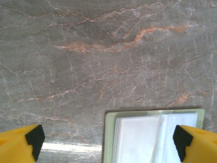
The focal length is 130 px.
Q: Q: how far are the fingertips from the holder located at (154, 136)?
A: 11.1 cm.
